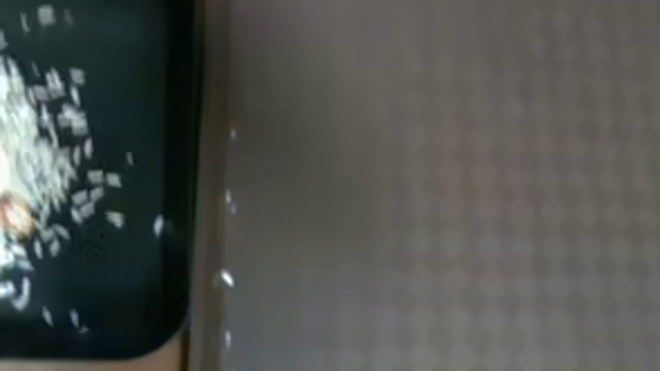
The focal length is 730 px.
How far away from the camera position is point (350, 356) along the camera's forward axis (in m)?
0.325

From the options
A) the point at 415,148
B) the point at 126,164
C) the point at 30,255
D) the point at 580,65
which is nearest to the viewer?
the point at 30,255

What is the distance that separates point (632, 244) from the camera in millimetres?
380

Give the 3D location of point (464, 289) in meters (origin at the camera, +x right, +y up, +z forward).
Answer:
(0.061, -0.048, 0.349)

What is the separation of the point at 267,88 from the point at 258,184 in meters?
0.048

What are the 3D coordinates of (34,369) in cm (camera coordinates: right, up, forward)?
(-12.1, -7.6, 28.9)

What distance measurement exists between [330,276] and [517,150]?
0.118m

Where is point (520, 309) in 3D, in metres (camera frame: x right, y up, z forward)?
(0.088, -0.058, 0.354)

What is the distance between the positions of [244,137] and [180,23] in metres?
0.062

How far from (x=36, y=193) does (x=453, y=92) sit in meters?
0.206

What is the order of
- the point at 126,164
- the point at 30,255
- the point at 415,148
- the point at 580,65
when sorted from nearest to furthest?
1. the point at 30,255
2. the point at 126,164
3. the point at 415,148
4. the point at 580,65

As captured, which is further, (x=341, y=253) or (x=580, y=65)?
(x=580, y=65)

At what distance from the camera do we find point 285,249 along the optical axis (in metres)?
0.328

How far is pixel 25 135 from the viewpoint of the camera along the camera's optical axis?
305 millimetres

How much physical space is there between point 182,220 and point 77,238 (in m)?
0.046

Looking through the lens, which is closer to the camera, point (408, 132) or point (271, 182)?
point (271, 182)

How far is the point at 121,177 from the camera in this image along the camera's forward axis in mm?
314

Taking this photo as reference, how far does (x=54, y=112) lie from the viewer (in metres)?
0.312

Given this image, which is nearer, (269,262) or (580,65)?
(269,262)

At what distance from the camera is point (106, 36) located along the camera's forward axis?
32.7 centimetres

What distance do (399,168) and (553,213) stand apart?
0.268 feet

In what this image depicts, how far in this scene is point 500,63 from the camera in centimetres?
38.5

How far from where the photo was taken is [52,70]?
0.316 meters
